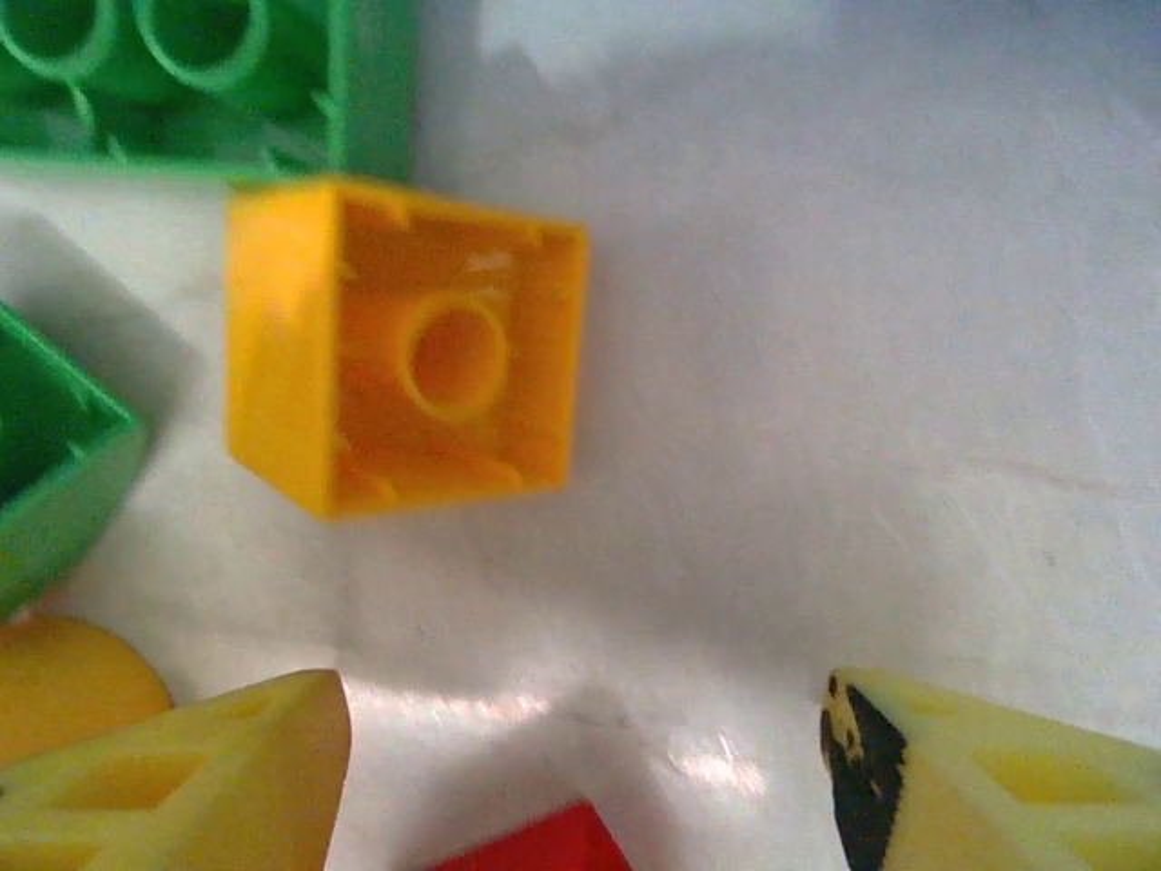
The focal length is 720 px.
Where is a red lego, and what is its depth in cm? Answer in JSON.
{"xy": [570, 839], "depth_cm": 10.3}
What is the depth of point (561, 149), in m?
0.088
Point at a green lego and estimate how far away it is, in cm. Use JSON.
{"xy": [69, 440], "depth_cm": 9.2}
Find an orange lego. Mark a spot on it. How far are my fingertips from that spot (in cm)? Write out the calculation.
Where the fingertips would meet: pixel (583, 706), depth ~ 9.3 cm
Orange lego: pixel (405, 325), depth ~ 7.1 cm
Forward = object depth - fingertip depth = 7.1 - 9.3 = -2.2 cm
Right of the fingertips ~ -1.8 cm
Down from the fingertips ~ -4.6 cm
Distance = sqrt(forward**2 + right**2 + down**2) = sqrt((-2.2)**2 + (-1.8)**2 + (-4.6)**2) = 5.4 cm
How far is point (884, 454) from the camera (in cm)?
9.1
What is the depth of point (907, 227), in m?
0.085
